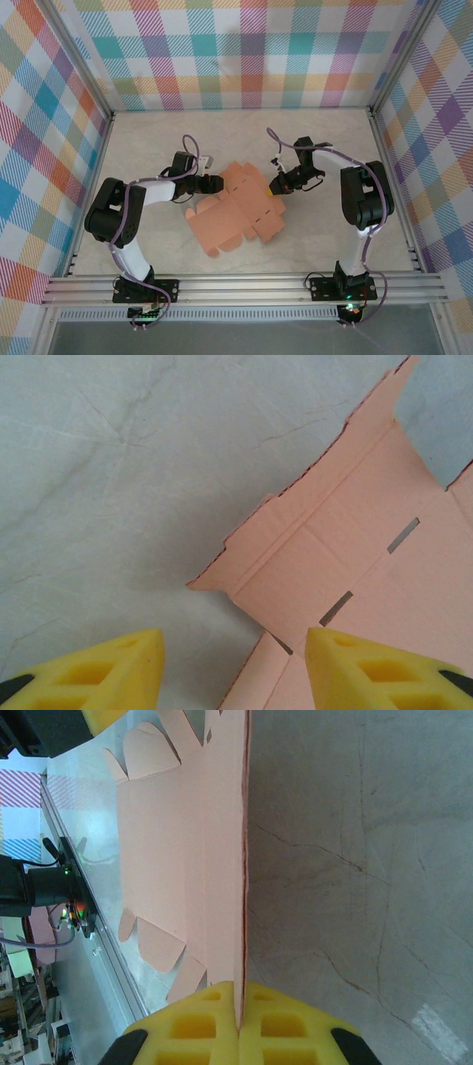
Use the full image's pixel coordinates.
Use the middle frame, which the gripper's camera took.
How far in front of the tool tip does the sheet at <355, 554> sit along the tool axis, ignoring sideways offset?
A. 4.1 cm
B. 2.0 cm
A

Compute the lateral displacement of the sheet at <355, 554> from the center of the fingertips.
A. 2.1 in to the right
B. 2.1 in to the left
A

